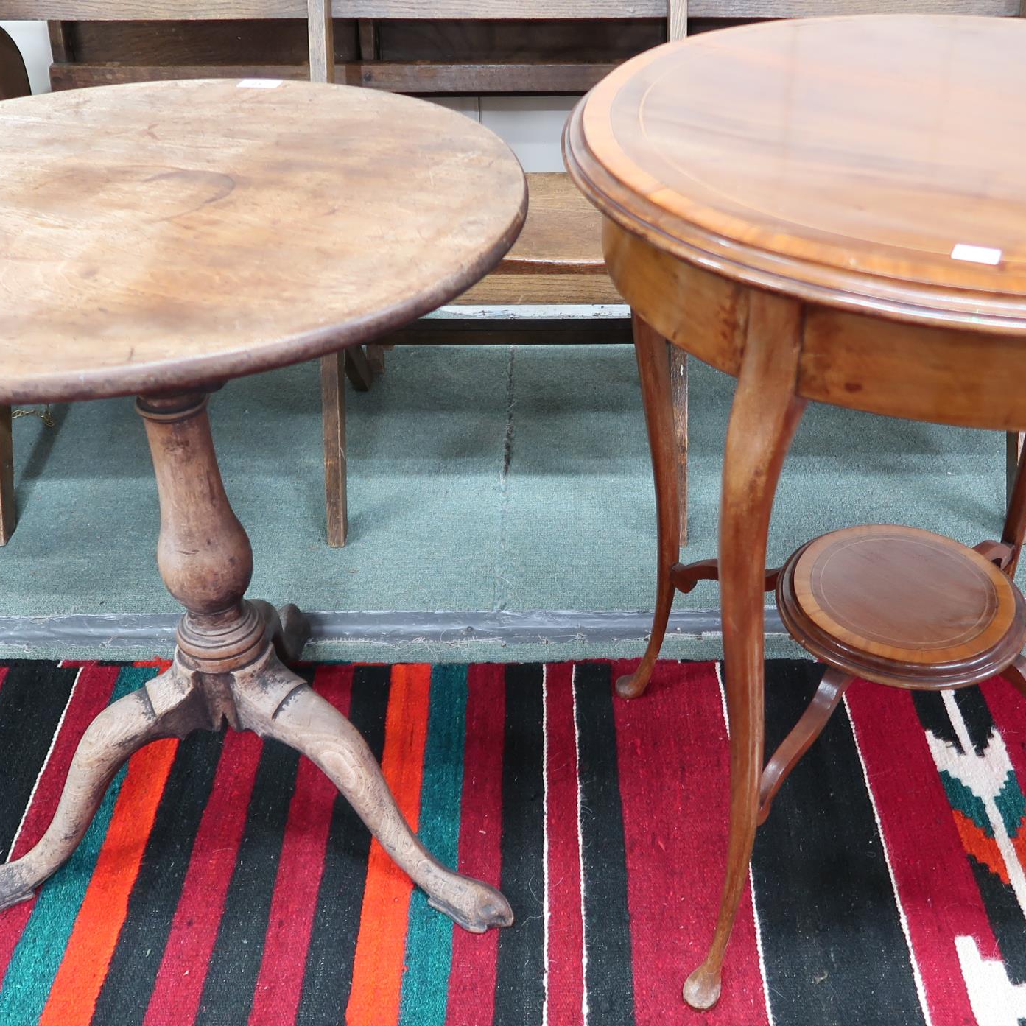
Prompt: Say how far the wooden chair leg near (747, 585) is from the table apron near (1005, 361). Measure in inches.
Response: In the real scene, the wooden chair leg near (747, 585) and the table apron near (1005, 361) are separated by 12.2 inches, point to point.

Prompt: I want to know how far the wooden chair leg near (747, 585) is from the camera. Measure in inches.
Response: The range from the camera to the wooden chair leg near (747, 585) is 46.5 inches.

